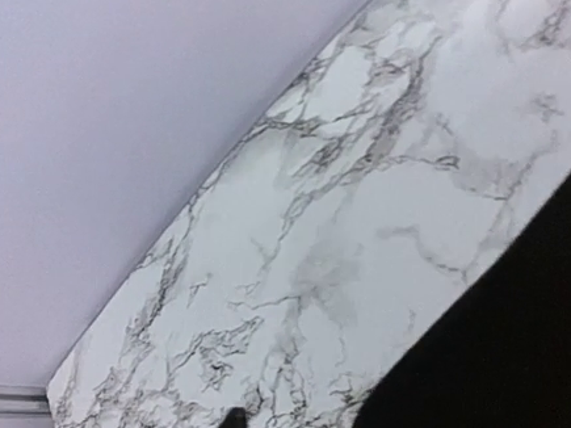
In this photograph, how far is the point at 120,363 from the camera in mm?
367

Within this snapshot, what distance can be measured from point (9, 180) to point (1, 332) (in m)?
0.19

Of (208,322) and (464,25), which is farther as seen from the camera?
(208,322)

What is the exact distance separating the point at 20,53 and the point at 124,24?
0.203 feet

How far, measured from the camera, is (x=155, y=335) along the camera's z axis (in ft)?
1.12

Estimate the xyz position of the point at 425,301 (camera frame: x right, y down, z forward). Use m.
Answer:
(0.070, 0.044, 0.214)

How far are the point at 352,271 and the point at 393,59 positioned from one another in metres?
0.13

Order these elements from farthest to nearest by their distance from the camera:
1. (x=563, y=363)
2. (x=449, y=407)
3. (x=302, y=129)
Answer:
(x=302, y=129), (x=449, y=407), (x=563, y=363)

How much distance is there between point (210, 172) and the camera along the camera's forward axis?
1.134ft

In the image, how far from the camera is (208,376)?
297mm

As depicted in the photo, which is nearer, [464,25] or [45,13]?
[45,13]

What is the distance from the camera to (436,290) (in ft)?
0.70

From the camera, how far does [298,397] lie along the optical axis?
248 millimetres

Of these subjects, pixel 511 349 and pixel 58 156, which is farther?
pixel 58 156

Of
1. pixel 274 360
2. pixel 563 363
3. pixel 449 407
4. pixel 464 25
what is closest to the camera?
pixel 563 363

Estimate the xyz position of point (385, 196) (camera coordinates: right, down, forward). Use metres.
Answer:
(0.055, -0.010, 0.243)

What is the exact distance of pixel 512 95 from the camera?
8.13 inches

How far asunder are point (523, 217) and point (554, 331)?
0.185ft

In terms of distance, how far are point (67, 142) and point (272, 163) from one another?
138 mm

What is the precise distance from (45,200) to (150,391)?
0.17 m

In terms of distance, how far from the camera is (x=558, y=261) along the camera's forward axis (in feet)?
0.57

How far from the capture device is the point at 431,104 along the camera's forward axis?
0.23 metres

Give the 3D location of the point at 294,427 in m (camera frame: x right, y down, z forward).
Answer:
(0.004, 0.126, 0.245)
